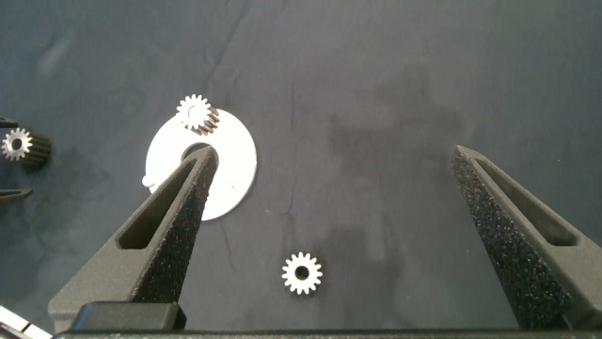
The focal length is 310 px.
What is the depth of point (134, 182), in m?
0.38
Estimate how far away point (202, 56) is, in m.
0.40
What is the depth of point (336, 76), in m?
0.37
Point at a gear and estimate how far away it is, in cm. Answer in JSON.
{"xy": [302, 276], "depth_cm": 32.6}
